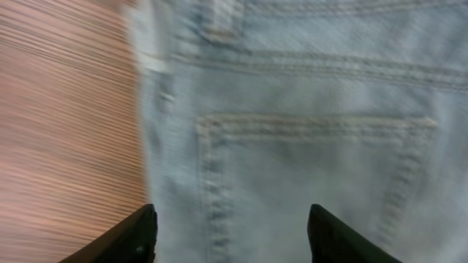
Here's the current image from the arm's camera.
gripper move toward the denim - Right: 0.049 metres, up: 0.014 metres, forward: 0.085 metres
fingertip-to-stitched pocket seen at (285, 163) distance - 0.086 metres
